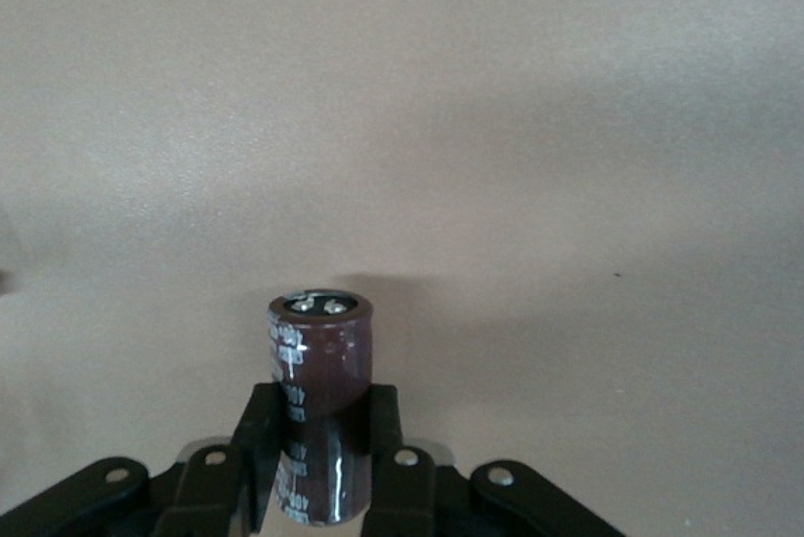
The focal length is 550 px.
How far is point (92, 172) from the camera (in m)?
0.196
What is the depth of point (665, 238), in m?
0.172
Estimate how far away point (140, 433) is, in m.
0.210
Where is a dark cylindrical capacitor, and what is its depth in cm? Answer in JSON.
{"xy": [320, 327], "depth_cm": 14.3}
